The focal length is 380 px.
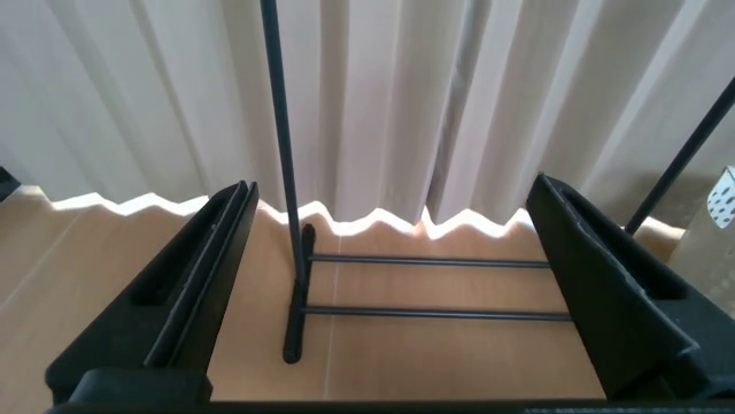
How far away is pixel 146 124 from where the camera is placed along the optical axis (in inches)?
39.57

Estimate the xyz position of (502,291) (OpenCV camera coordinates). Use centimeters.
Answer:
(37.9, 23.1, 102.2)

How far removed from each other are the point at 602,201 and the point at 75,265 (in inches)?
61.13

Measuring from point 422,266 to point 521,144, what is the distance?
0.43 m

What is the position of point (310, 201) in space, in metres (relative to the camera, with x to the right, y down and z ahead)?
(-0.169, -0.016, 1.197)

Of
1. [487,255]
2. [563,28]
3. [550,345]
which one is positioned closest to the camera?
[563,28]

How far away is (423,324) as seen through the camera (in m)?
0.94

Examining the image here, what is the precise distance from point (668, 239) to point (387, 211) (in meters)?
0.89

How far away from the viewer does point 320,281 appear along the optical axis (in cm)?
102.9

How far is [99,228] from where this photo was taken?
1158mm

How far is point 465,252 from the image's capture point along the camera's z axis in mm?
1127

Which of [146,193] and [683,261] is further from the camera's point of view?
[146,193]

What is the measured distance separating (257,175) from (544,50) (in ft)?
2.68

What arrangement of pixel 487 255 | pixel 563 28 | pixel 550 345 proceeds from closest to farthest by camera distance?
1. pixel 563 28
2. pixel 550 345
3. pixel 487 255

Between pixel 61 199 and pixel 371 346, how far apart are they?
109.6 centimetres

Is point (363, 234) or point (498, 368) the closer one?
point (498, 368)

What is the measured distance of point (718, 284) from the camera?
81.4 centimetres

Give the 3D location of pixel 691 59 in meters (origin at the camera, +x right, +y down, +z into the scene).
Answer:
(0.734, -0.329, 0.831)

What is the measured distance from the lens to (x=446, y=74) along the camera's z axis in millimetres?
843

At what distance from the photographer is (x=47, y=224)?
3.814 ft

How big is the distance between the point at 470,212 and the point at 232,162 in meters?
0.75

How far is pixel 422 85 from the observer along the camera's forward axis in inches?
34.81

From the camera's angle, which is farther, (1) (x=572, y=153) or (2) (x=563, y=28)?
(1) (x=572, y=153)
